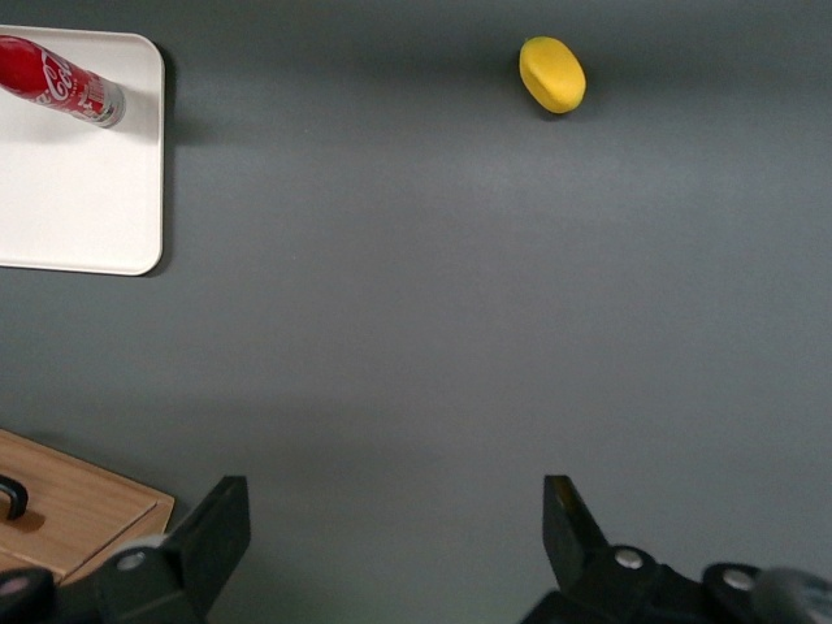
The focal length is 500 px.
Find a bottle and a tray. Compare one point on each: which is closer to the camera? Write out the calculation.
Bottle: at (35, 74), depth ~ 44.9 cm
Tray: at (79, 182), depth ~ 57.6 cm
Compare the depths: 44.9 < 57.6
Answer: bottle
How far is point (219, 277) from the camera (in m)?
0.58
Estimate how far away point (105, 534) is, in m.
0.51
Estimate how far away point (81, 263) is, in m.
0.59
